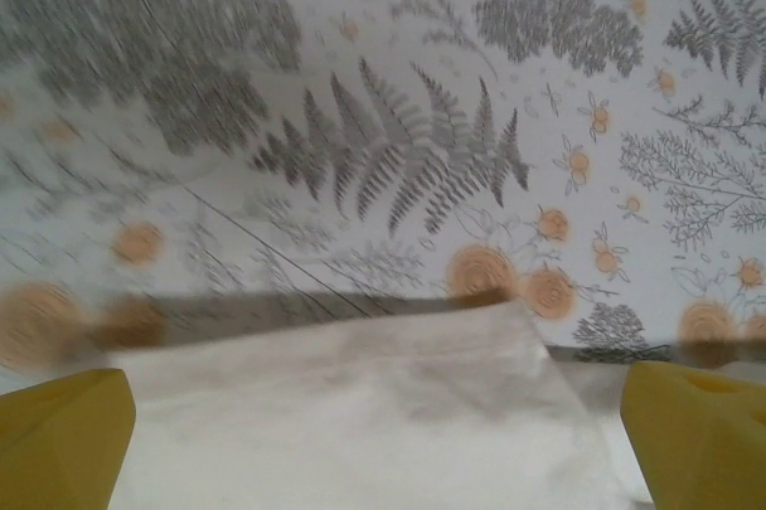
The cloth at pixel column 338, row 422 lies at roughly 23.3cm from the camera.
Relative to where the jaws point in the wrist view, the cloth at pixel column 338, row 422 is 12.2cm down.
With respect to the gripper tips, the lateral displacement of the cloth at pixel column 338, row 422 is 1.6cm to the left.
